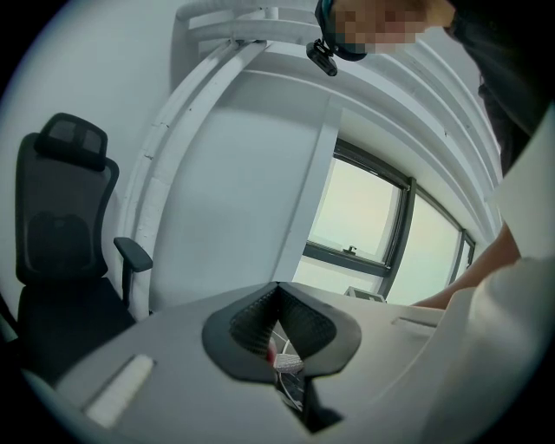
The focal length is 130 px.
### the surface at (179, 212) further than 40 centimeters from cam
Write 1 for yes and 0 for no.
1

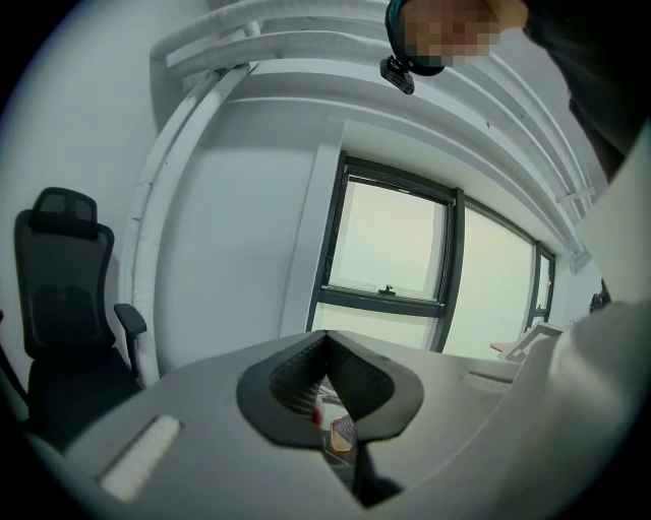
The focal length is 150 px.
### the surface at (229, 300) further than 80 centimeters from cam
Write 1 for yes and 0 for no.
0

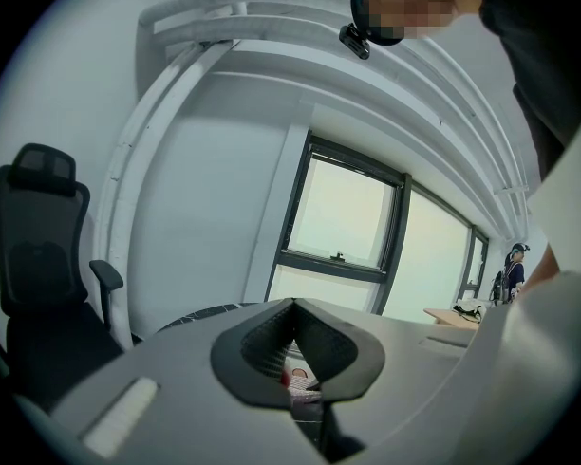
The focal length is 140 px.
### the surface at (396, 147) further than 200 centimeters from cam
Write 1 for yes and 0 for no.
0

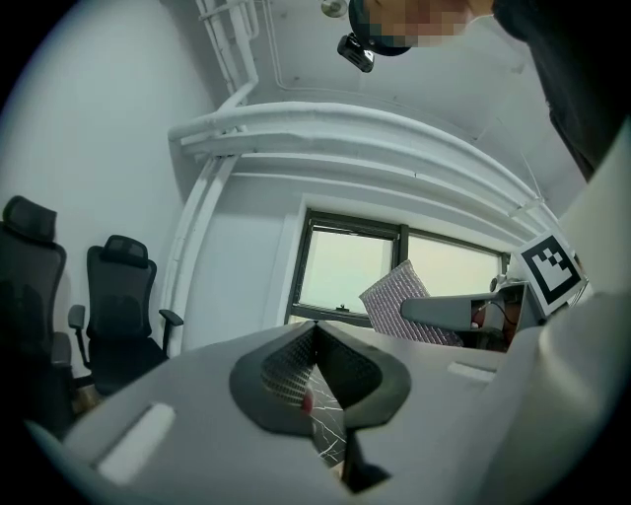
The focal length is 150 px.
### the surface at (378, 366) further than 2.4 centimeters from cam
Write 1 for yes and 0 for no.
1

